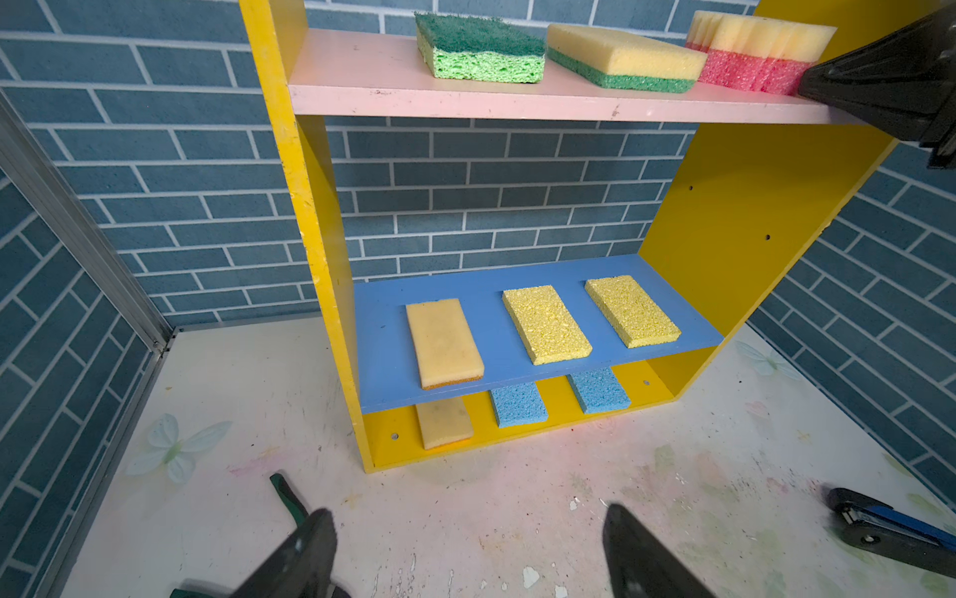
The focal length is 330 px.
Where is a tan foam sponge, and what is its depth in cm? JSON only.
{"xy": [446, 352], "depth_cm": 38.4}
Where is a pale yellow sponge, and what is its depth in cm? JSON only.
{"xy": [552, 337], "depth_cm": 41.9}
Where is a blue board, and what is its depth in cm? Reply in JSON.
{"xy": [390, 384], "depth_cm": 37.4}
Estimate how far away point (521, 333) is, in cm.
43.3
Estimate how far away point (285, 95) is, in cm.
16.5
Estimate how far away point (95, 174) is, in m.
0.443
